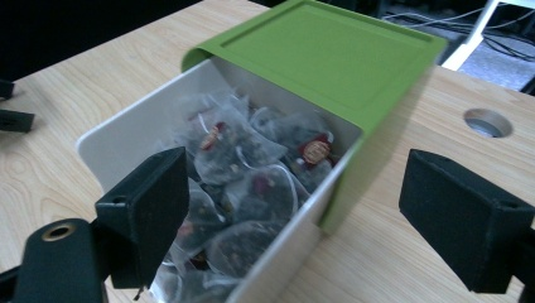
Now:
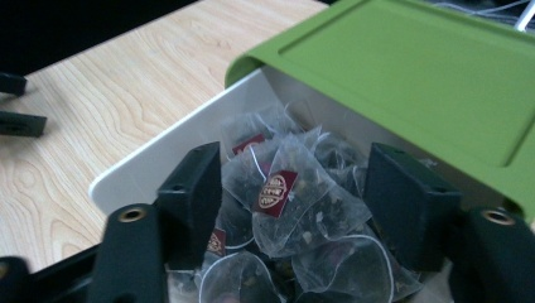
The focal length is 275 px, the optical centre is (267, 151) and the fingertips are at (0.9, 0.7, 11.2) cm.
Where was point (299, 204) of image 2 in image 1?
[226, 142]
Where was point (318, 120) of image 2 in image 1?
[261, 100]
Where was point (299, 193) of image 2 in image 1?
[226, 135]
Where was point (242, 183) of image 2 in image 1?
[193, 141]
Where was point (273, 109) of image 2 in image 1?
[225, 92]
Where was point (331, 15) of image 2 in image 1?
[267, 17]
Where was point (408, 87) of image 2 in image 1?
[315, 66]
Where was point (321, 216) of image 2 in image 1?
[241, 150]
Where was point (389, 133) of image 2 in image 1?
[297, 96]
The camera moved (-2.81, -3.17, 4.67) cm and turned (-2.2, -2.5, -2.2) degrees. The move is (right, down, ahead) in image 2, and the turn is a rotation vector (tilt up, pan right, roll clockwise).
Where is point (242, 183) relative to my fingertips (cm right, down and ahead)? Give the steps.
In image 1: (193, 141)
Lens distortion: small
Corrected for the turn = (193, 141) rotated by (2.2, 2.5, 2.2) degrees = (206, 128)
Parallax in y = 128 - 183 = -55 px
Pixels from centre = 128 - 151 = -23 px
Depth = (focal length · move down - pixels from centre · move ahead) / parallax = (275 · (-3.17) - (-23) · 4.67) / (-55) = (-871.75 - (-107.41)) / (-55) = -764.34 / (-55) = 13.9 cm
Right of the camera = (x - centre x) · depth / focal length = (242 - 267) · 13.9 / 275 = -1.3 cm
Down from the camera = (y - centre y) · depth / focal length = (183 - 151) · 13.9 / 275 = 1.6 cm
Offset = (right, down, depth) - fingertips = (-1.3, 1.6, 13.9) - (0.9, 0.7, 11.2) = (-2.2, 0.9, 2.7) cm
Between the fingers? no
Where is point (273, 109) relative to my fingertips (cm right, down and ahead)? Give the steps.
In image 1: (225, 92)
Lens distortion: small
Corrected for the turn = (225, 92) rotated by (2.2, 2.5, 2.2) degrees = (239, 80)
Parallax in x = 239 - 273 = -34 px
Pixels from centre = 239 - 267 = -28 px
Depth = (focal length · move right - pixels from centre · move ahead) / parallax = (275 · (-2.81) - (-28) · 4.67) / (-34) = (-772.75 - (-130.76)) / (-34) = -641.99 / (-34) = 18.9 cm
Right of the camera = (x - centre x) · depth / focal length = (273 - 267) · 18.9 / 275 = 0.4 cm
Down from the camera = (y - centre y) · depth / focal length = (109 - 151) · 18.9 / 275 = -2.9 cm
Offset = (right, down, depth) - fingertips = (0.4, -2.9, 18.9) - (0.9, 0.7, 11.2) = (-0.5, -3.6, 7.7) cm
Between the fingers? no
